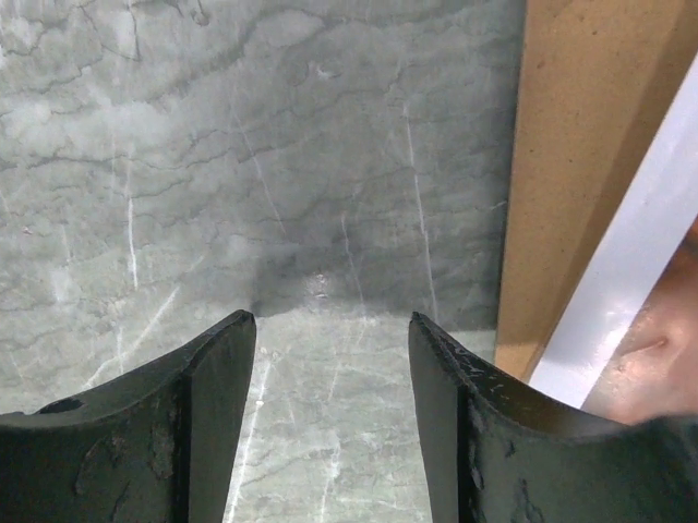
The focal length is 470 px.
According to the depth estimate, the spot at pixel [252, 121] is 12.8 cm from the camera.
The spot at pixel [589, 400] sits 15.7 cm from the camera.
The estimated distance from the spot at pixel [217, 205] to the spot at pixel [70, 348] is 8.6 cm.
